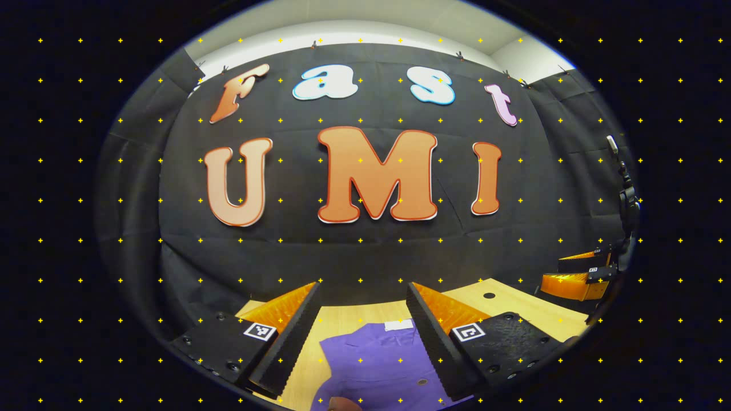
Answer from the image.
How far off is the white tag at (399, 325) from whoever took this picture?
0.481 m from the camera.
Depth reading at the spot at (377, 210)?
About 0.560 m from the camera.
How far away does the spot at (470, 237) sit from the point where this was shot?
0.614 m.
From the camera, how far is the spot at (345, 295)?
Approximately 0.624 m.
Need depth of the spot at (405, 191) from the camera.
0.557 m or so.
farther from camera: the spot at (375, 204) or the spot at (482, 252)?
The spot at (482, 252) is further.
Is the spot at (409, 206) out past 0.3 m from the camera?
yes
